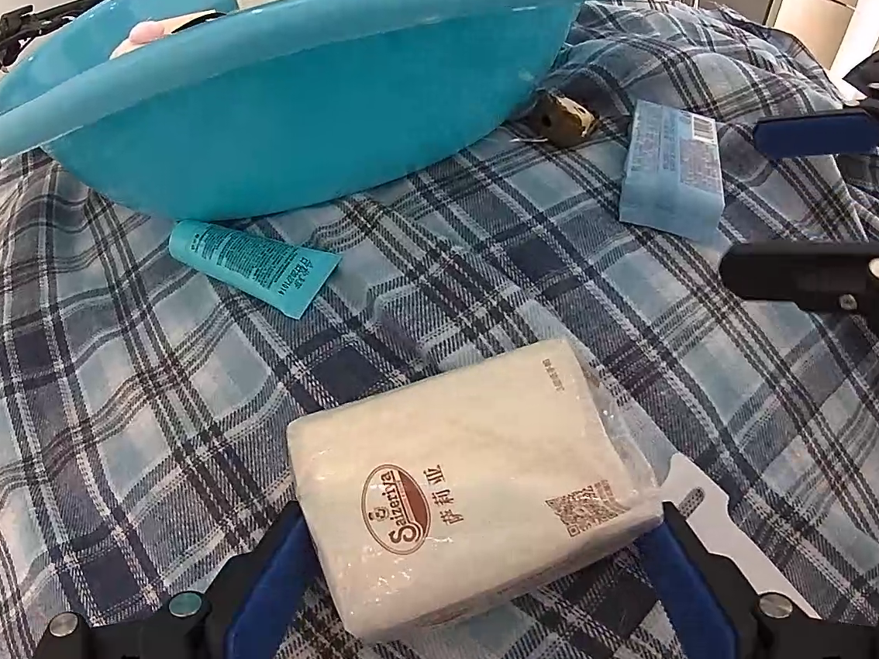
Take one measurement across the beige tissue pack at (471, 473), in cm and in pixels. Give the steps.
Actual size ≈ 5.5 cm
Opposite edges: (441, 375), (510, 598)
Size in pixels = √((510 − 441)² + (598 − 375)²) = 233 px
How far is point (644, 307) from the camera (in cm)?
15.7
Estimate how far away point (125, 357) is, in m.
0.140
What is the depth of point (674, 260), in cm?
16.9
